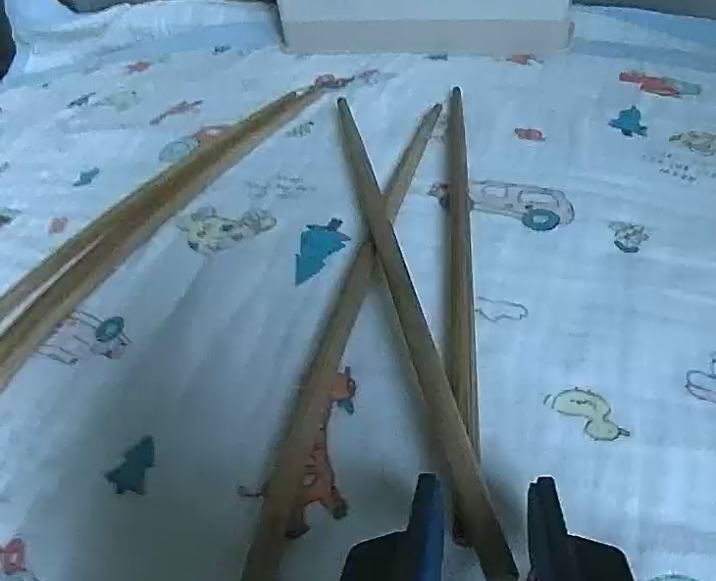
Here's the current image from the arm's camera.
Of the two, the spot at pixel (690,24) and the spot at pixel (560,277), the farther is the spot at pixel (690,24).
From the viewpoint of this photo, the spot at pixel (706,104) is 26.2 centimetres away.
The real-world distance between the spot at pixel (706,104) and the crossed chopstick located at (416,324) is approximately 21.1 centimetres.
